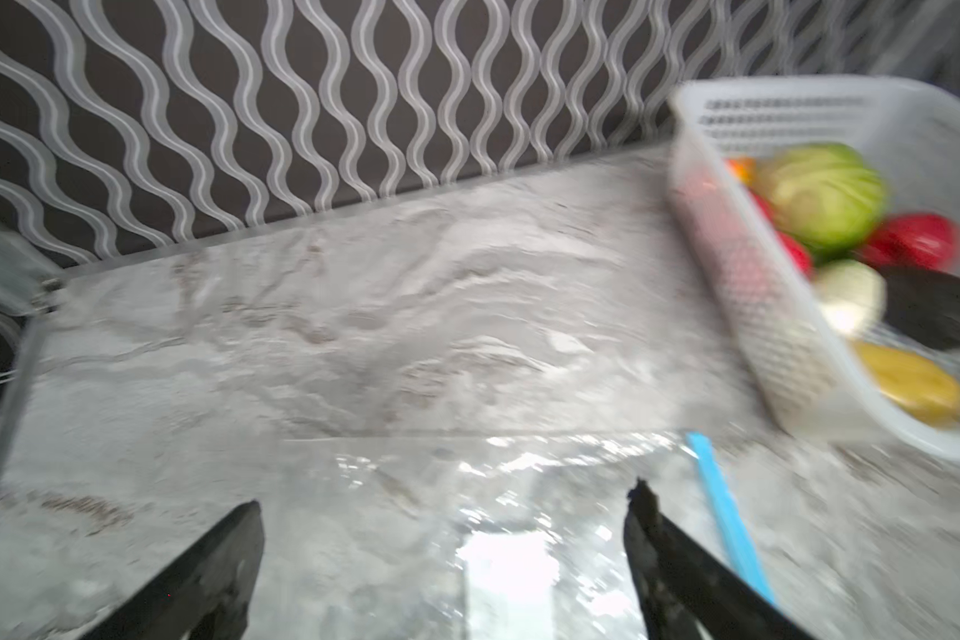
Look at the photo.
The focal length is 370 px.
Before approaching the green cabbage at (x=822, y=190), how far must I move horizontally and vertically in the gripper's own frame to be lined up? Right 13.3 inches / up 1.2 inches.
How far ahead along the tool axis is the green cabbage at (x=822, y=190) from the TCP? 10.7 inches.
